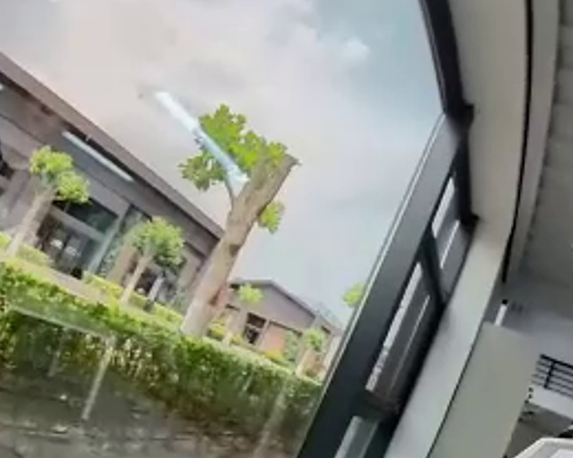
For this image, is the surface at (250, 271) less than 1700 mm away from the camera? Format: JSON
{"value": true}

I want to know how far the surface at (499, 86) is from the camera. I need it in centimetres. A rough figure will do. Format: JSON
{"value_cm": 129}

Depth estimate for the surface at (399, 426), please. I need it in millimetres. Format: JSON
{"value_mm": 1559}

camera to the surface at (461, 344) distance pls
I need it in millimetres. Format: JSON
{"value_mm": 1653}

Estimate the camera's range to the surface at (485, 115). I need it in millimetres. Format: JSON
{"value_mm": 1439}

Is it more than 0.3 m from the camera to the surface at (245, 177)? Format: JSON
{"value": true}

